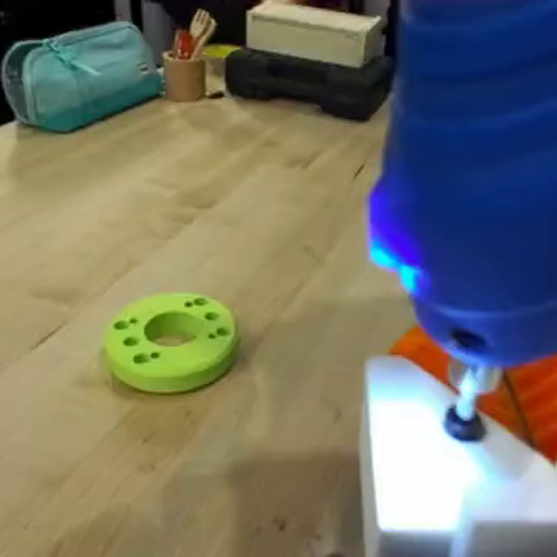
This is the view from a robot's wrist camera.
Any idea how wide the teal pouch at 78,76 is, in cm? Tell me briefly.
Edge to edge, the teal pouch at 78,76 spans 11 centimetres.
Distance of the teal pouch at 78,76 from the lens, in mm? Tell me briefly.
The estimated depth of the teal pouch at 78,76 from the camera is 686 millimetres.
